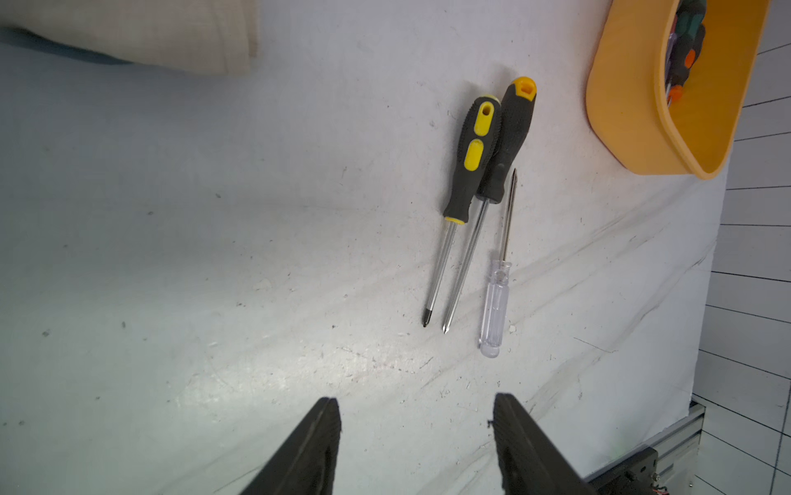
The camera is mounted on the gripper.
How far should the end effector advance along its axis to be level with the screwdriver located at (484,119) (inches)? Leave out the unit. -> 5.3
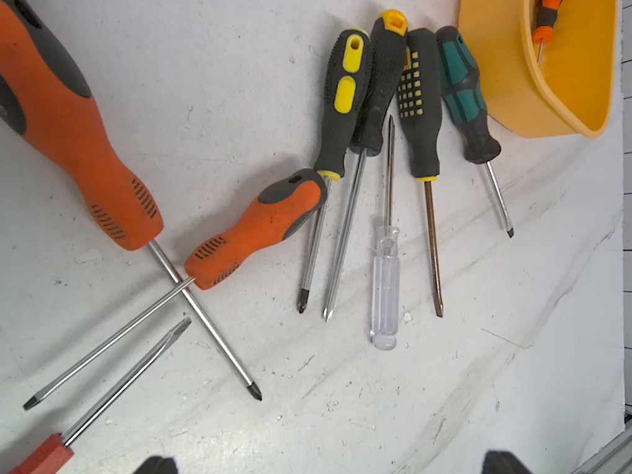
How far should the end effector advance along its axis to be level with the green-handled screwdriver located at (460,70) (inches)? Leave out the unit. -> 9.8
